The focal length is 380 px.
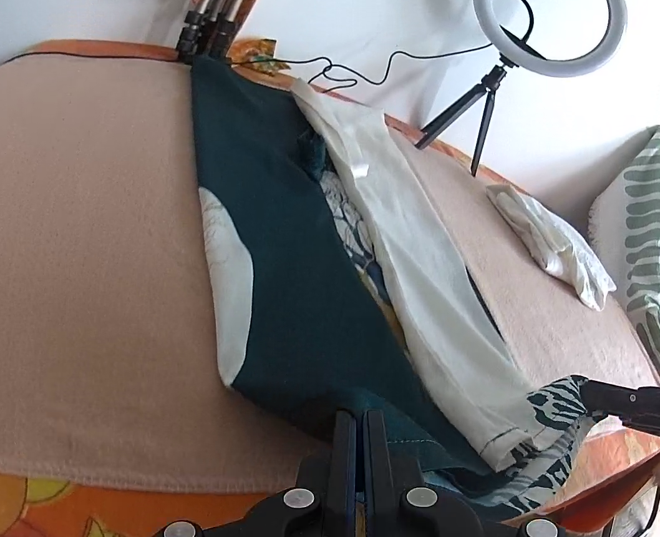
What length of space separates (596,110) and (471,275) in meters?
0.670

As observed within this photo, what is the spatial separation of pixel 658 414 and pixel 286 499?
0.248m

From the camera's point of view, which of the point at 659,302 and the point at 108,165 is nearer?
the point at 108,165

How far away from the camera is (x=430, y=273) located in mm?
319

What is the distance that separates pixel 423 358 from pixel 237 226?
15.5 cm

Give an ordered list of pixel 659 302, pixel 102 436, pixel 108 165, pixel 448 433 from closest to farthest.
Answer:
pixel 102 436, pixel 448 433, pixel 108 165, pixel 659 302

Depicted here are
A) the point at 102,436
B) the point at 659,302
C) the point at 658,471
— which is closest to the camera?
the point at 102,436

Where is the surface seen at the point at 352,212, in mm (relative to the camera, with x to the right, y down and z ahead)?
(20, -50, 341)

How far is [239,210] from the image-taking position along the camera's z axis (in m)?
0.273

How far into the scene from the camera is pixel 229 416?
0.554ft

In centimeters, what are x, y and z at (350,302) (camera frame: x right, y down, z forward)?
(1.3, 2.2, 25.4)

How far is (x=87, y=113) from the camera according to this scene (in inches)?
11.56

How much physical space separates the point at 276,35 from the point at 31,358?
0.568 metres

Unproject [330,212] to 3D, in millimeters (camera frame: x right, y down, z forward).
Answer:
(0, -46, 317)

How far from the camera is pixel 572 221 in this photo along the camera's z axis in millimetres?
930

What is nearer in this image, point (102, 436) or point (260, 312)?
point (102, 436)

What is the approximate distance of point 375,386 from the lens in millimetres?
215

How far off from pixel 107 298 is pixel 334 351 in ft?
0.437

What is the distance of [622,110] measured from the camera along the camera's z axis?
0.668 metres

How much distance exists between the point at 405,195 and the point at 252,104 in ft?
0.676

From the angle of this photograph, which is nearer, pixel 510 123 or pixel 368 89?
pixel 368 89

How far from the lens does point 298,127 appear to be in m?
0.424

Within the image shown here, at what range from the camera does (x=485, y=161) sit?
76.6cm
